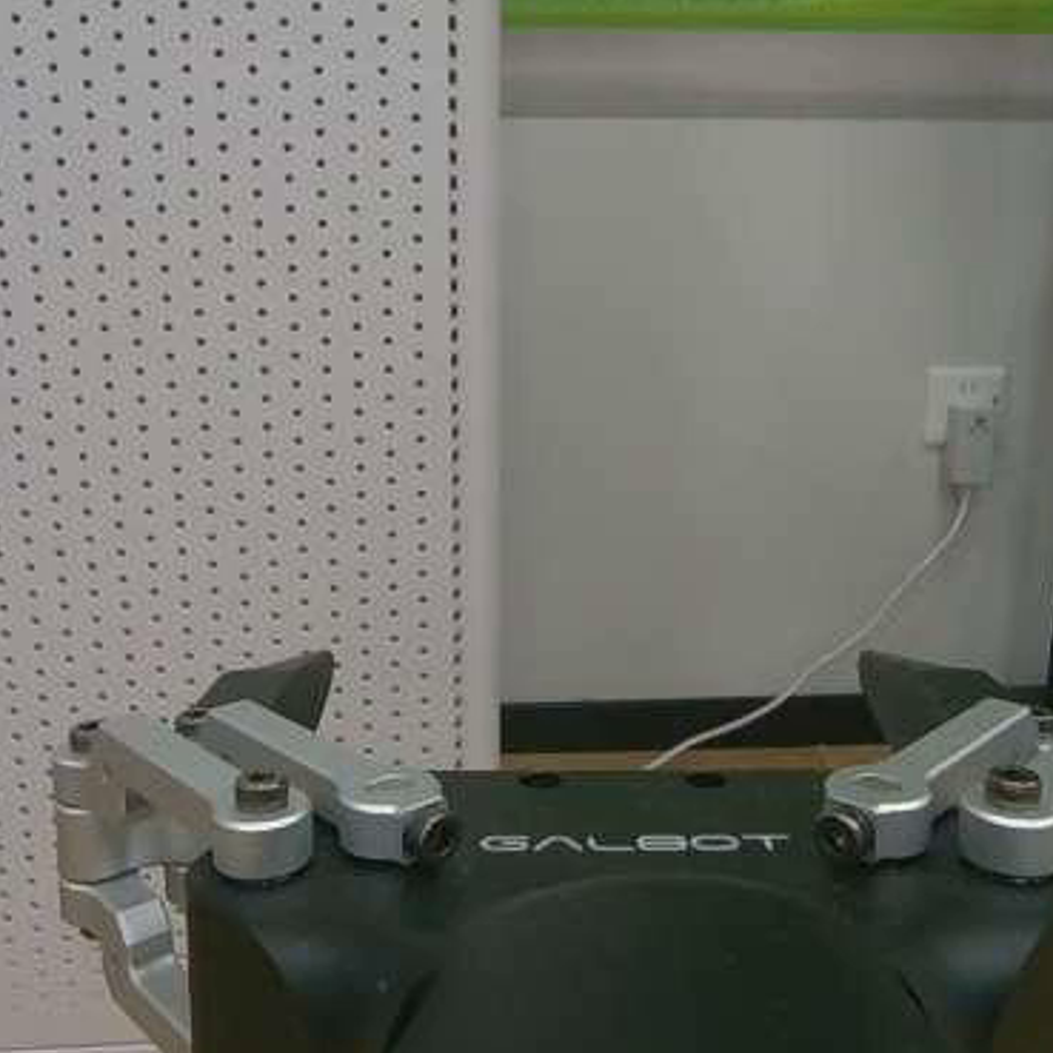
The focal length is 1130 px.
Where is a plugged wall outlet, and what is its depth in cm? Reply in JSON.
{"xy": [957, 386], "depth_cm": 118.8}
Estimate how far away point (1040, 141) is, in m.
1.146
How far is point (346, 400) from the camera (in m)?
0.624
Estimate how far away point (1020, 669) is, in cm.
127.4
